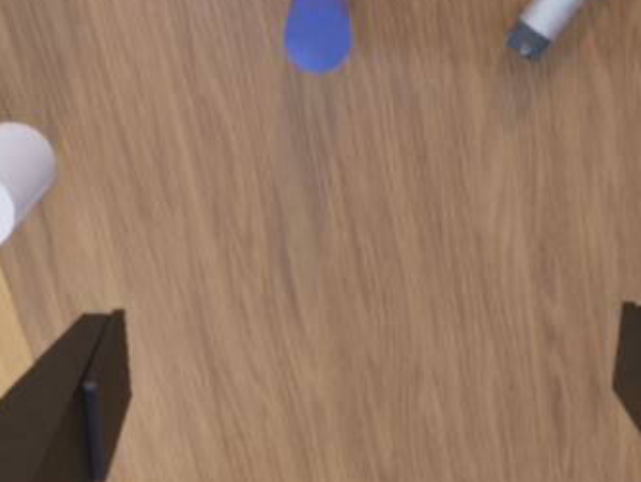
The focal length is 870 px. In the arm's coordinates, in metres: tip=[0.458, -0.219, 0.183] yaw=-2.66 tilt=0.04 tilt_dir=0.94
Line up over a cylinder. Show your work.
Cylinder: pixel (317, 27)
Going straight down, the gripper lands at: (338, 21)
Offset right in the image ≈ -0.009 m
Offset up in the image ≈ -0.003 m
Image right, in the arm's axes = (cos(yaw), sin(yaw)) = (cos(-2.66), sin(-2.66)) = (-0.886, -0.463)
Image up, in the arm's axes = (-sin(yaw), cos(yaw)) = (0.463, -0.886)
Move = offset right × image right + offset up × image up = -0.009 × (-0.886, -0.463) + (-0.003) × (0.463, -0.886) = (0.007, 0.007) m
New position = tip + move = (0.458, -0.219) + (0.007, 0.007) = (0.465, -0.212) m
Length of the move = √(0.007² + 0.007²) = 0.010 m
Lined up already (within 0.02 m)? 0.010 < 0.02, so yes
